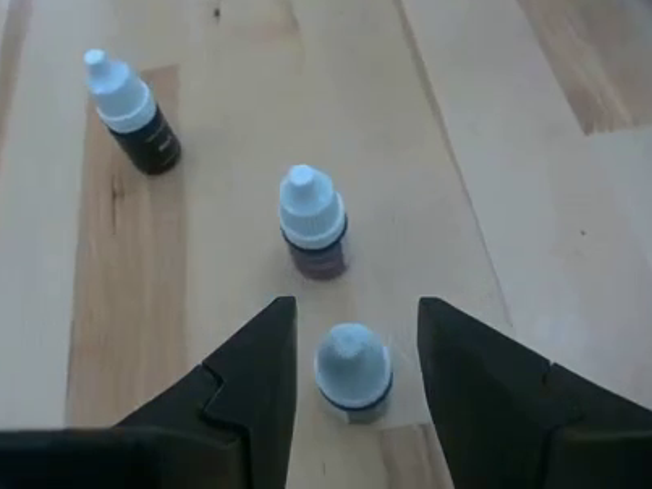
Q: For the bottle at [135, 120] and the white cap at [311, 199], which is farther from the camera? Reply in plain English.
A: My answer is the bottle.
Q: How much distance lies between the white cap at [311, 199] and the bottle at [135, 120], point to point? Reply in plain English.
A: About 73 mm, straight-line.
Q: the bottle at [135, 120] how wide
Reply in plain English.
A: The bottle at [135, 120]: about 17 mm.
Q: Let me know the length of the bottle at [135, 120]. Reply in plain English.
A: 47 mm.
